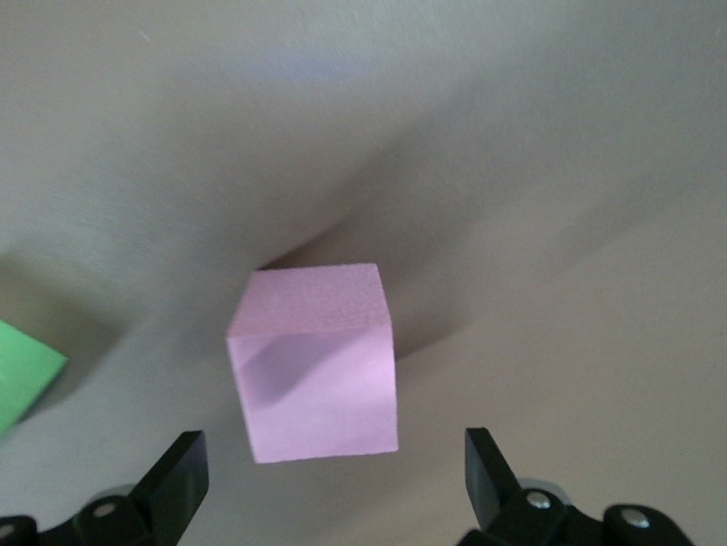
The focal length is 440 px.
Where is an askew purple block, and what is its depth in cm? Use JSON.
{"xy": [309, 336], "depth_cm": 14.9}
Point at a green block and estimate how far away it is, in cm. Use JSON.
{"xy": [31, 364], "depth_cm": 21.0}
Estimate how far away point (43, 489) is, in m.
0.255
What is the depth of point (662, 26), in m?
0.173
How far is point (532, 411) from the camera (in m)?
0.253
